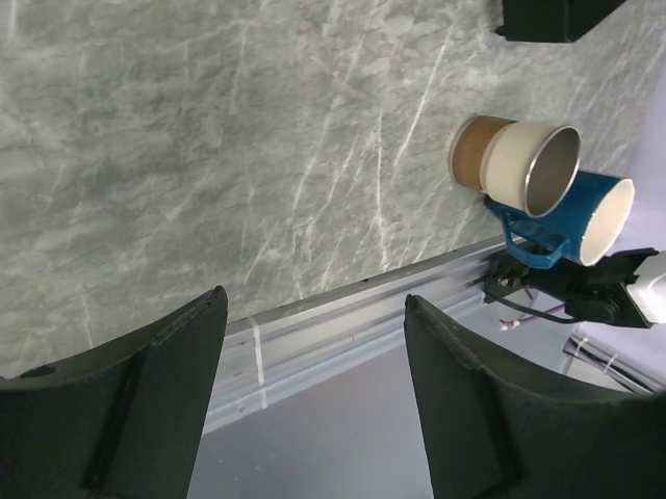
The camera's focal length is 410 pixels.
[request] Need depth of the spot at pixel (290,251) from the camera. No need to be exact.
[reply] 31 centimeters
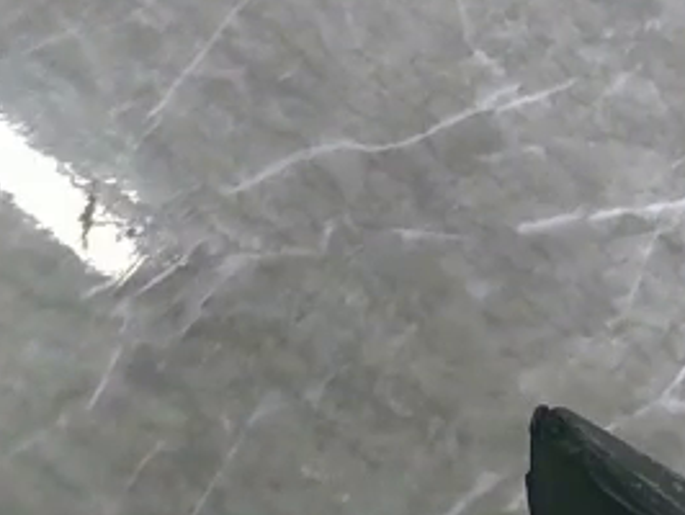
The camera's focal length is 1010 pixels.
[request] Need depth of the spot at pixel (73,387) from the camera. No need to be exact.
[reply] 30 centimeters
